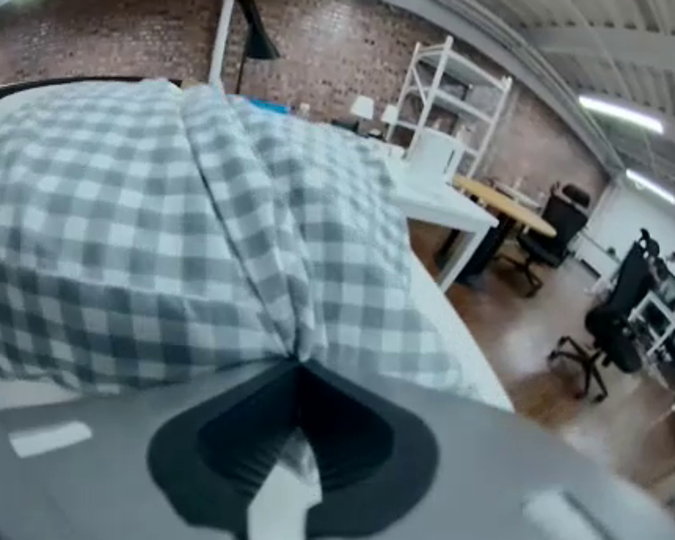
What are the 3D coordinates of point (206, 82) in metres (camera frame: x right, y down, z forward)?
(-1.396, -2.077, 1.892)

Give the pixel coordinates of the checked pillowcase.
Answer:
(142, 250)

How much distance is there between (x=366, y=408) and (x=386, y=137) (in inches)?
118.35

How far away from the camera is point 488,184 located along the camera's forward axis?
339.4 centimetres

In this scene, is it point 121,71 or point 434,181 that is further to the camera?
point 121,71

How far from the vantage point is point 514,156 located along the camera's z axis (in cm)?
317.1

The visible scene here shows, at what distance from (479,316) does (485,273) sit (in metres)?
0.772

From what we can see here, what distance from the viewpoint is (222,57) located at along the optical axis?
1687mm

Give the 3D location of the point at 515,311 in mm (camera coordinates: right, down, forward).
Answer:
(1605, 394, 1927)

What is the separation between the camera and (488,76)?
1.874 meters

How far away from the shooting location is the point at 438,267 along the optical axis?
216.7 centimetres

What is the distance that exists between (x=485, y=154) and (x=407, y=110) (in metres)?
1.485

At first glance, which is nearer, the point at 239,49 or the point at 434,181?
the point at 434,181

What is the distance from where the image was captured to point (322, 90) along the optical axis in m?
2.240

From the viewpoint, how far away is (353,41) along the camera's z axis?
1952 millimetres

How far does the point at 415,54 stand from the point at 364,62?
1.959 feet

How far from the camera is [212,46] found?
166.1cm

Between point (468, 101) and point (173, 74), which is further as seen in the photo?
point (468, 101)
